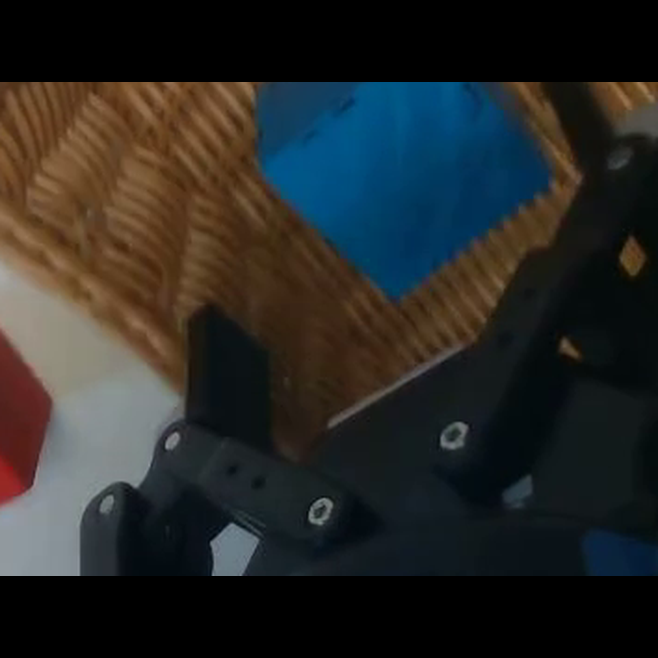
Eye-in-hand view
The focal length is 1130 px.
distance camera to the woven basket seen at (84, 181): 291 millimetres
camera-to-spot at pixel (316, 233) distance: 333 millimetres
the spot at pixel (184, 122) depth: 313 millimetres
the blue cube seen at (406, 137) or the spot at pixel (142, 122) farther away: the spot at pixel (142, 122)
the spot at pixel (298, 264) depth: 338 millimetres
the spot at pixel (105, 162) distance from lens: 299 millimetres
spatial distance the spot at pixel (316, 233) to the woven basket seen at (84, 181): 74 millimetres
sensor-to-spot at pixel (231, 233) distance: 323 millimetres
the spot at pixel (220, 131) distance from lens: 315 millimetres
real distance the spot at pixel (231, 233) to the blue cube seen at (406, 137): 82 millimetres
